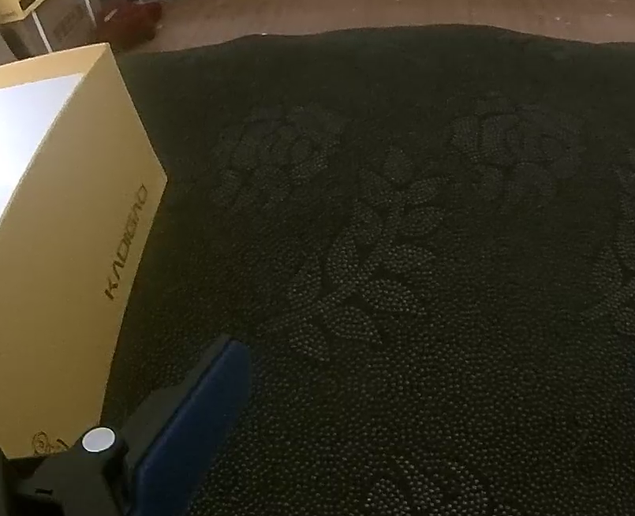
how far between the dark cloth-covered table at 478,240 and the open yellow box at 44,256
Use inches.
The distance is about 8.8 inches.
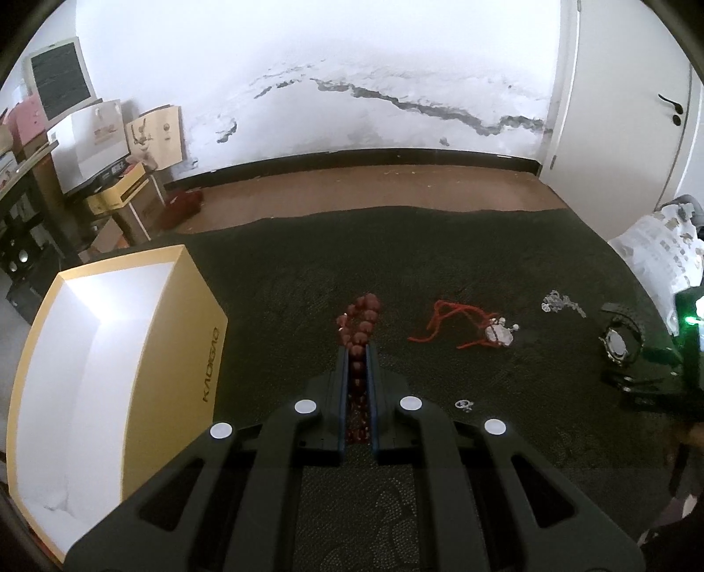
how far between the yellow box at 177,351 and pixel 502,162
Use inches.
The distance is about 75.2 inches.
